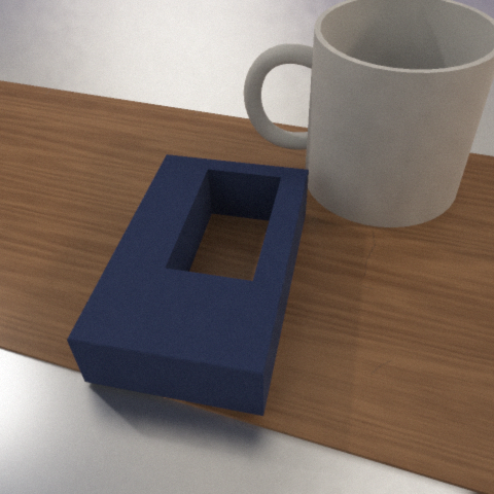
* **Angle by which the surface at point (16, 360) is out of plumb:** 90°
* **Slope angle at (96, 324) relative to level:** 0°
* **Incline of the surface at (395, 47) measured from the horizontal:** 90°
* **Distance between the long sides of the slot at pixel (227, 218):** 3.9 cm
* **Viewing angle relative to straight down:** 45°
